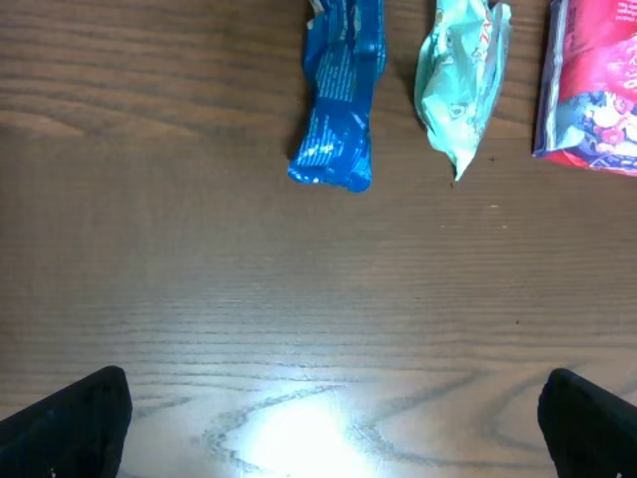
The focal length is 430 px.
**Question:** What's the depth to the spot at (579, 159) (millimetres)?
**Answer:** about 301 millimetres

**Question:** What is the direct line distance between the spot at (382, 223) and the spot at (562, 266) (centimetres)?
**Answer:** about 15.0 centimetres

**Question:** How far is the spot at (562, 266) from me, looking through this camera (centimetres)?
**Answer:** about 33.2 centimetres

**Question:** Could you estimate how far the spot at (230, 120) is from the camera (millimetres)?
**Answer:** about 296 millimetres

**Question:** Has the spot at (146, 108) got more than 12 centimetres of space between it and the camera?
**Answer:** yes

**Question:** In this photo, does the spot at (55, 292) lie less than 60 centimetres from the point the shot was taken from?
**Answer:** yes

